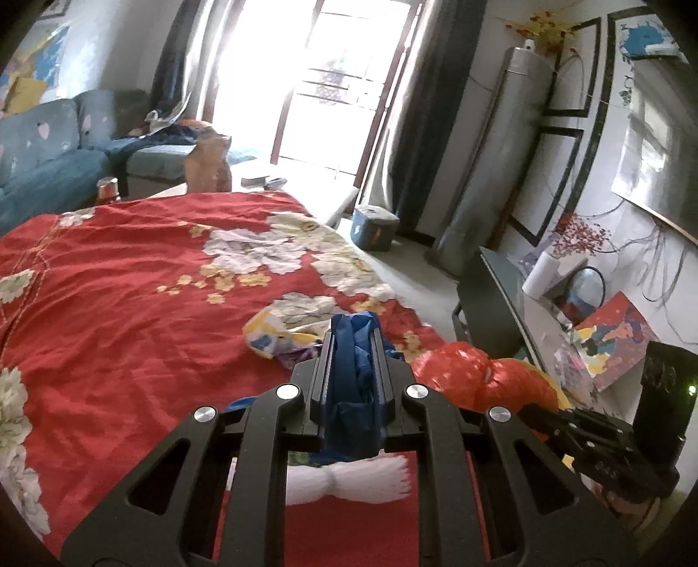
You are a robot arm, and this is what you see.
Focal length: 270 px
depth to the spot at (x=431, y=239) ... 2.15 meters
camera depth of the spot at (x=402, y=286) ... 1.59 meters
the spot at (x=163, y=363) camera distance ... 0.20 meters
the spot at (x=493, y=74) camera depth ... 1.36 meters
